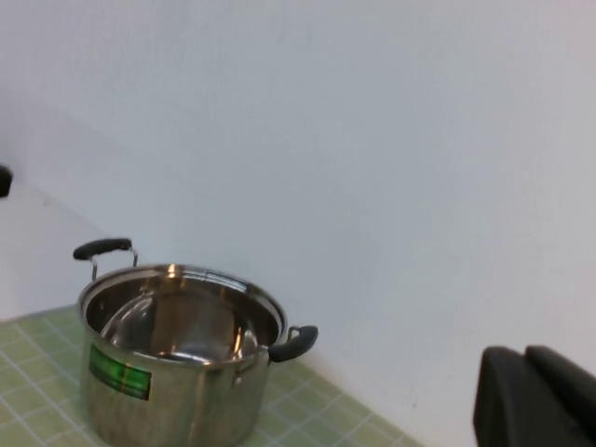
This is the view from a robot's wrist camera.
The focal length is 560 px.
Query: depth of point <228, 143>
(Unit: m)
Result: 0.824
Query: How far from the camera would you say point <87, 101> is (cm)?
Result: 99.6
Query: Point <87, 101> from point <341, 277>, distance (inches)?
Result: 22.5
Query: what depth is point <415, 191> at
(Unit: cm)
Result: 65.6
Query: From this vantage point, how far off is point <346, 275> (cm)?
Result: 74.4
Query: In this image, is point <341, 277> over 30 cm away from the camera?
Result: yes
